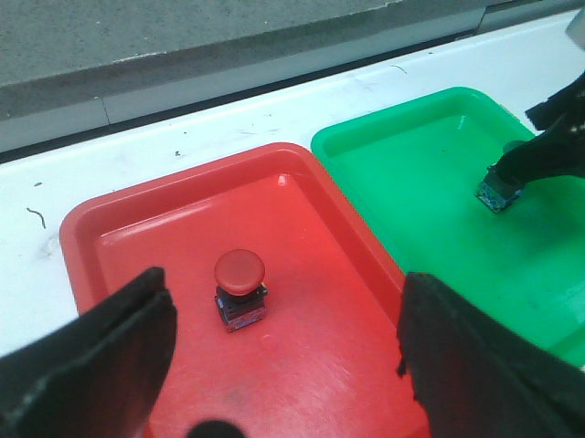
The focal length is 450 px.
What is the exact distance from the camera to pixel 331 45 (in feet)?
1.931

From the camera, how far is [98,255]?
1.388 feet

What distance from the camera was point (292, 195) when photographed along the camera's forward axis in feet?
1.596

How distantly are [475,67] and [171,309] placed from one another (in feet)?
2.247

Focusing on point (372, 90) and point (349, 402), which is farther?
point (372, 90)

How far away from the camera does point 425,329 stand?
9.9 cm

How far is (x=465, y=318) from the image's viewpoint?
0.278ft

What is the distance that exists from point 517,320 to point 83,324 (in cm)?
42.0

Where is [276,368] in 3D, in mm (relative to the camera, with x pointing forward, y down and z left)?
(369, 139, 14)

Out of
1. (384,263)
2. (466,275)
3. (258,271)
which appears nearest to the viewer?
(258,271)

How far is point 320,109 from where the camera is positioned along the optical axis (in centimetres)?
59.0

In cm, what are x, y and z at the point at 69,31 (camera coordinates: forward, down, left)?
(49.1, -18.2, 24.3)

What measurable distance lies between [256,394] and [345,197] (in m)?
0.204

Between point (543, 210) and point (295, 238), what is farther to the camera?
point (543, 210)

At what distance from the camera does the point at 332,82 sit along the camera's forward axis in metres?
0.629

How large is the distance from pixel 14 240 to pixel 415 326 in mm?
439

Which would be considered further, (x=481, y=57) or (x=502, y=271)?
(x=481, y=57)

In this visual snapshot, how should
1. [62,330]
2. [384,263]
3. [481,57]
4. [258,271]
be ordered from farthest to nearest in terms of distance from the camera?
[481,57] > [384,263] > [258,271] > [62,330]

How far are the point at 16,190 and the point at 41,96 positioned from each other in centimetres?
10.1

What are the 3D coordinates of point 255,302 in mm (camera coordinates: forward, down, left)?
(364, 84, 31)

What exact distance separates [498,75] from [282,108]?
0.333 meters

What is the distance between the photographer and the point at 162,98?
53.5cm

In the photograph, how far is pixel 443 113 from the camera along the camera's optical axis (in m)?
0.585
